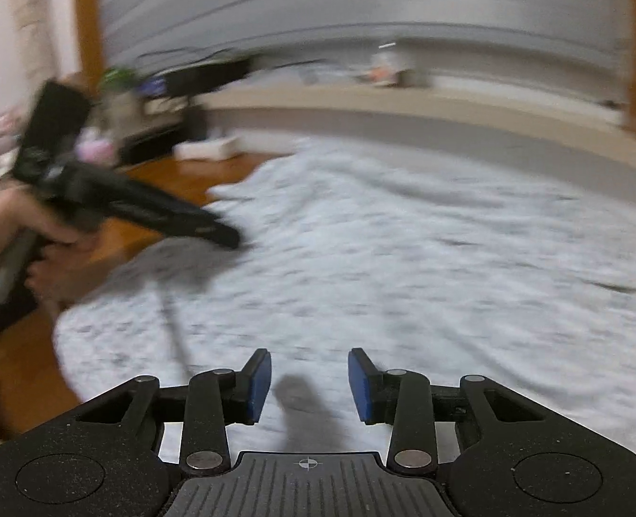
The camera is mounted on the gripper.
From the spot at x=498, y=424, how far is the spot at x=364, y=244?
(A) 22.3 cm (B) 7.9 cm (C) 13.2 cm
A
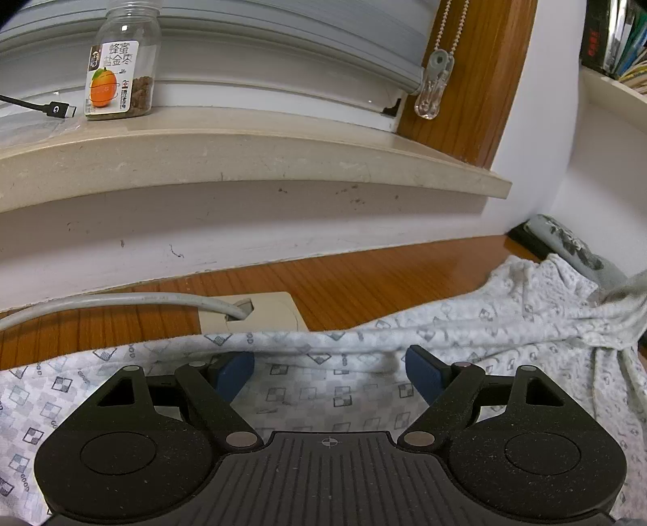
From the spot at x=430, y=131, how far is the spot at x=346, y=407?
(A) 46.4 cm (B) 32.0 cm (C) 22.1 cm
B
